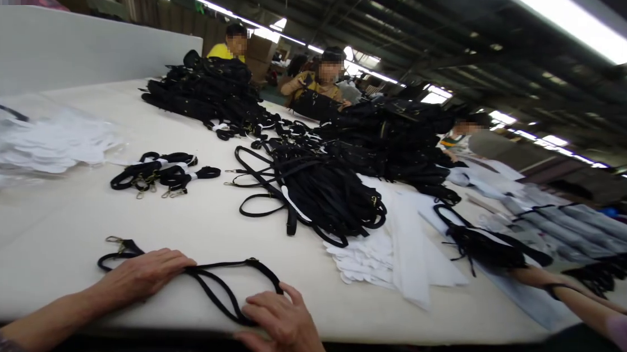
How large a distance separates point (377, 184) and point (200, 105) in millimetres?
975

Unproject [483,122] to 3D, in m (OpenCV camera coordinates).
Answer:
(1.565, -0.663, 2.142)

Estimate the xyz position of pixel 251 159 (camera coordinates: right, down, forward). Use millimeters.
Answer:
(-248, -86, 688)

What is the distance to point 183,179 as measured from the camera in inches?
18.14

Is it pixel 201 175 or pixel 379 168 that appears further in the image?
pixel 379 168

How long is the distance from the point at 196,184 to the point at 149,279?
339 millimetres

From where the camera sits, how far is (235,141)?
787 mm

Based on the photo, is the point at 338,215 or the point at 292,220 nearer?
the point at 292,220

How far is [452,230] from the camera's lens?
883mm

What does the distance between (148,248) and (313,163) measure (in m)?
0.579

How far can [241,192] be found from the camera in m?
0.530

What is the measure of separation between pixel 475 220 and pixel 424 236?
24.61 inches

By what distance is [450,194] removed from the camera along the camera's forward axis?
1.204 metres

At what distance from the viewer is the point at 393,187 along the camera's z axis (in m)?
1.036

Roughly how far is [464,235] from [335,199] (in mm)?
630

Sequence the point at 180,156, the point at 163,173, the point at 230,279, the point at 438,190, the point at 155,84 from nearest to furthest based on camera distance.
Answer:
the point at 230,279 → the point at 163,173 → the point at 180,156 → the point at 155,84 → the point at 438,190

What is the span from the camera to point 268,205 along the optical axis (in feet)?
1.729

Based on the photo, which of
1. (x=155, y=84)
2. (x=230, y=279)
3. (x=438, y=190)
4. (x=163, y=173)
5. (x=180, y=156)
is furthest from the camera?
(x=438, y=190)

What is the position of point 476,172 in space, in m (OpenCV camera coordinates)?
(1.425, -0.033, 1.991)

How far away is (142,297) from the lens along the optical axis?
0.209 meters

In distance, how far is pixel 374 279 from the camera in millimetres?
472

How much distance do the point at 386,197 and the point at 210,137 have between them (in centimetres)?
85.4

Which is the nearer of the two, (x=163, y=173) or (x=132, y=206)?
(x=132, y=206)
